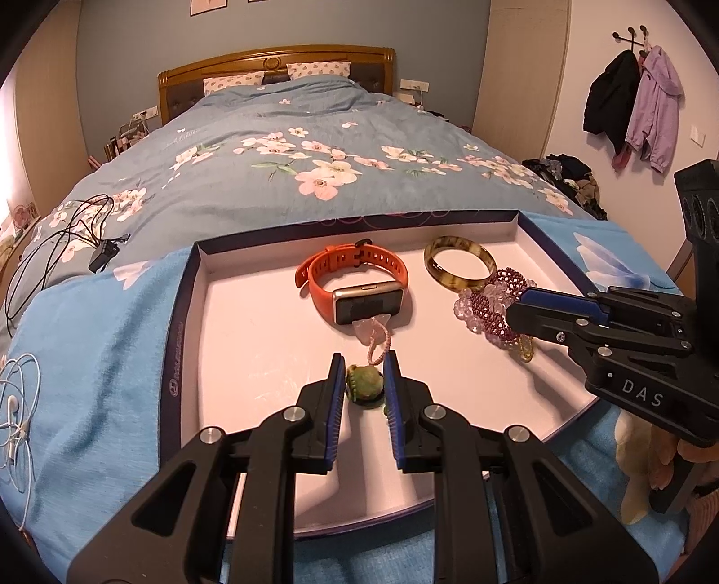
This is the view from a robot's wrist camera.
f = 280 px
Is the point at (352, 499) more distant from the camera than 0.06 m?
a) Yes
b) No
a)
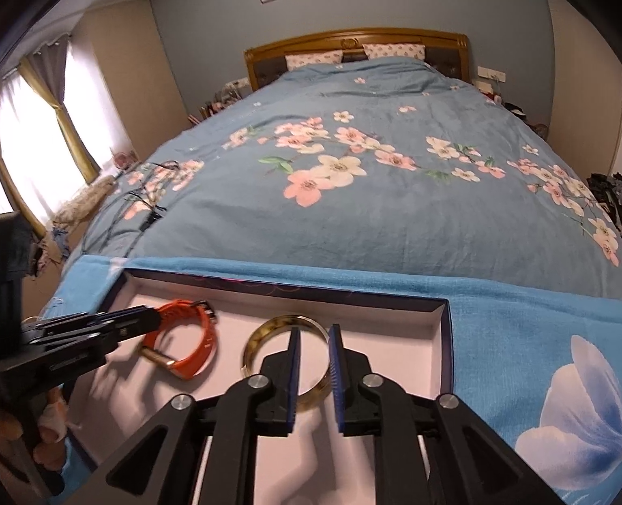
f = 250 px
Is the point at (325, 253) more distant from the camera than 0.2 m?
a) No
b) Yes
b)
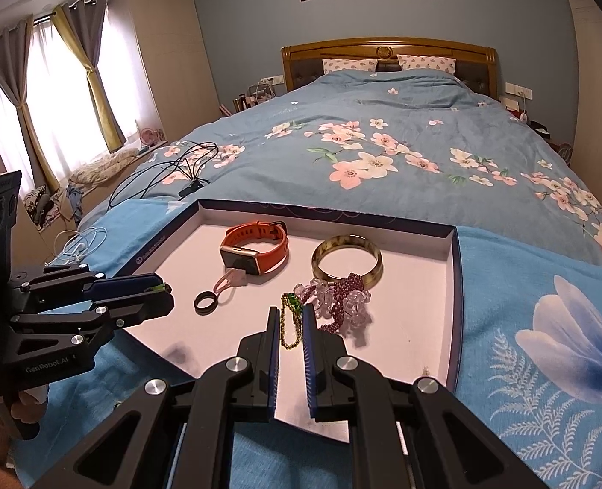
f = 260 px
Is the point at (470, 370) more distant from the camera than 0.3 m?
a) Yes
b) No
b)
